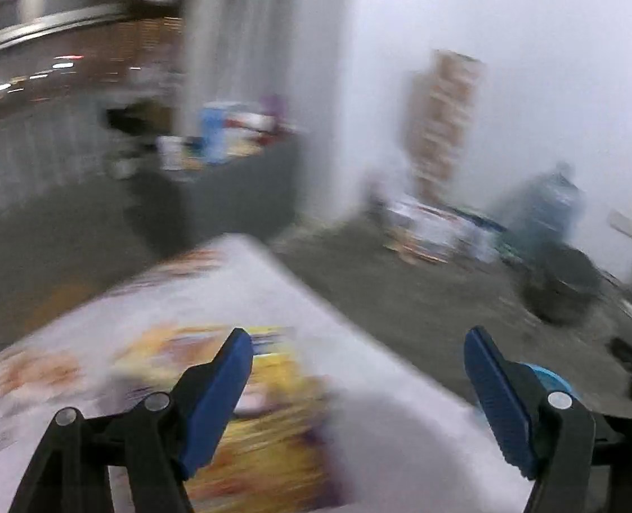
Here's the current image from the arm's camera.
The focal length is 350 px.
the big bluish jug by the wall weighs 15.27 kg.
Question: how much deeper in the frame is the point at [558, 249] than the white patterned table located at [415, 427]
Reply in plain English.
Answer: Depth difference is 0.768 m.

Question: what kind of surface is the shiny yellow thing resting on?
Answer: it's on a whitish surface with a reddish-brown floral-looking pattern.

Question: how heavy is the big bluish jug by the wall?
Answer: it weighs 15.27 kg.

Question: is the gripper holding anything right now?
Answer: no, its jaws are wide open and nothing is gripped between them.

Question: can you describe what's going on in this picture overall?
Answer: it's a blurry view of a room with pale walls and a grey floor, seen past two black gripper fingers with blue pads. a light patterned surface in front has a shiny yellow item on it. further back there's a clear bluish jug, a dark bucket-like container and assorted clutter along the wall.

